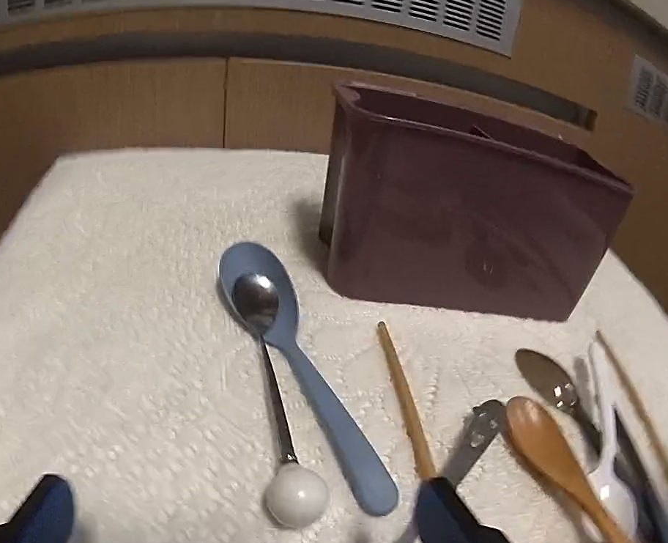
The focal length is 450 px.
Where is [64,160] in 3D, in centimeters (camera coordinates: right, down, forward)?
(-24.7, -11.6, 36.6)

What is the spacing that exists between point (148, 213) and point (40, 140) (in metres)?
0.20

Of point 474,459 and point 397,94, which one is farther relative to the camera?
point 397,94

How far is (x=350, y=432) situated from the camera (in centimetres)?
17.1

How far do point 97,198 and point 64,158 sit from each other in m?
0.12

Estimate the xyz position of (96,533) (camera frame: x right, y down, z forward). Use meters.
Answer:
(-0.079, 0.088, 0.118)

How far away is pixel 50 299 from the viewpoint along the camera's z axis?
209 millimetres

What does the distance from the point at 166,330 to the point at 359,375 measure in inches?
3.77

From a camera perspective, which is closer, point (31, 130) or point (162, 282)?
point (162, 282)

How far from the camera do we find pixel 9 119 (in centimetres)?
35.0

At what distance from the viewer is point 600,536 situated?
0.15 meters

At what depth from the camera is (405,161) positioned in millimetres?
210

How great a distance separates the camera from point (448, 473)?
0.17 meters

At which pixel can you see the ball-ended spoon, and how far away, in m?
(277, 398), 0.182 m

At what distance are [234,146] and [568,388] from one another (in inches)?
14.24

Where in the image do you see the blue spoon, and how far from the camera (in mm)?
(301, 368), 199 mm

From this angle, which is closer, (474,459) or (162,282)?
(474,459)

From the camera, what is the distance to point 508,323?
0.27 m

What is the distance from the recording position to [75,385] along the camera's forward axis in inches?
6.60
